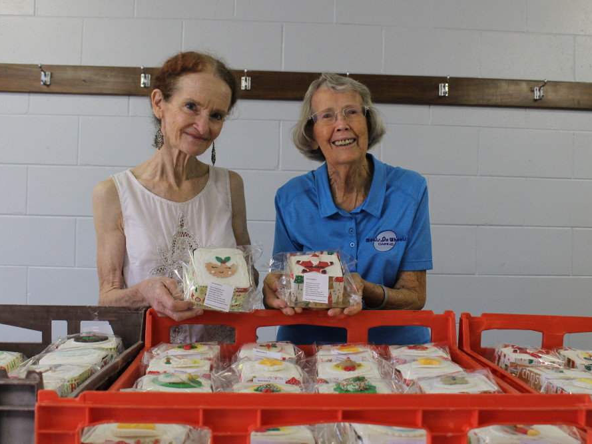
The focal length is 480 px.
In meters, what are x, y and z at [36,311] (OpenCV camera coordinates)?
(-0.58, 0.20, 1.08)

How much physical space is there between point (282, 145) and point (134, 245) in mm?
1289

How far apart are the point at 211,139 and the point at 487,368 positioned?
1.11 metres

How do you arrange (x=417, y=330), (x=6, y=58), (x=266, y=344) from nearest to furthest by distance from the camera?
(x=266, y=344), (x=417, y=330), (x=6, y=58)

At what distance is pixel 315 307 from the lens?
1140mm

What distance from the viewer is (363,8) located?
105 inches

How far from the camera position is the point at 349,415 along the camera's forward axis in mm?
664

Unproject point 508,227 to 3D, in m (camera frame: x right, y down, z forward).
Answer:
(1.21, 0.03, 2.75)

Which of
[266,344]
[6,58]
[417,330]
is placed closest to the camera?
[266,344]

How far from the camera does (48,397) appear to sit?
65cm

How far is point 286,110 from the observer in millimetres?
2690

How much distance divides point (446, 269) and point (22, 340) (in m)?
2.49

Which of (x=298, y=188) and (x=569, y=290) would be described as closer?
(x=298, y=188)

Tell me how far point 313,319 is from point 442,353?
0.31 m

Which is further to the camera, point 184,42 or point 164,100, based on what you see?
point 184,42

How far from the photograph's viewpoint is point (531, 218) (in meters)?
2.75

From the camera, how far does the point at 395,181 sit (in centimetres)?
168

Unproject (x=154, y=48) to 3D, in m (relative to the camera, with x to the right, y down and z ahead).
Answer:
(-0.77, -0.95, 2.65)

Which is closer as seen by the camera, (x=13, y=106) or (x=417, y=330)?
(x=417, y=330)

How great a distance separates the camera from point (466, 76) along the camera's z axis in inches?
106

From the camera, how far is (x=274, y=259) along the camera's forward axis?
1303mm

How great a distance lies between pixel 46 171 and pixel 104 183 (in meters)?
1.22

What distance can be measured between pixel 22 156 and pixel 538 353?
2649 millimetres
